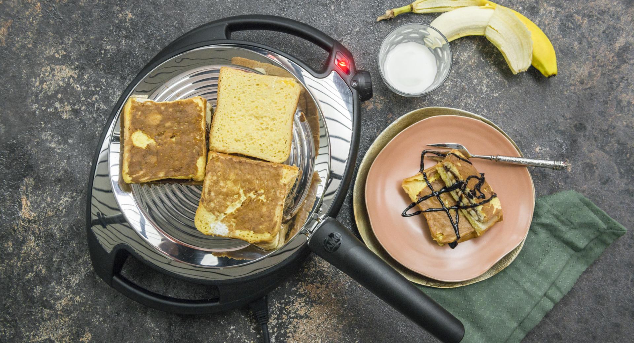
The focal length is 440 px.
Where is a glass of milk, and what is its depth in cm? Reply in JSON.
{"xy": [414, 59], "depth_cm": 59.1}
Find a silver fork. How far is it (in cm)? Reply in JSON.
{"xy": [503, 158], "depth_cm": 55.6}
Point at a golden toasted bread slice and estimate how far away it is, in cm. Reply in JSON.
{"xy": [245, 199], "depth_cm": 48.4}
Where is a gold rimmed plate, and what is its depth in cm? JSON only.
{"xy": [414, 230], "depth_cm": 56.9}
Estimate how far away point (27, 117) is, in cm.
58.8
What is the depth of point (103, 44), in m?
0.592
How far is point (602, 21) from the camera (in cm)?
61.0
